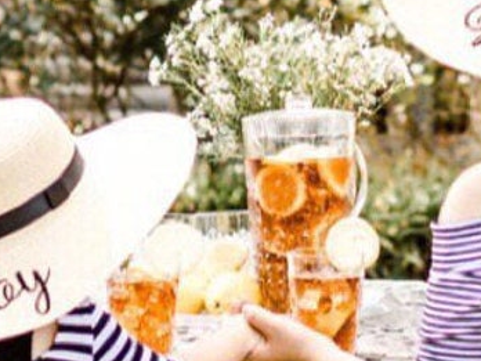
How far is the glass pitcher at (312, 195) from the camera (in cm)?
318.8
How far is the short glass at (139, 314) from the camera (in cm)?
313.5
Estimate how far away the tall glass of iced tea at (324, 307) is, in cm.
311.3
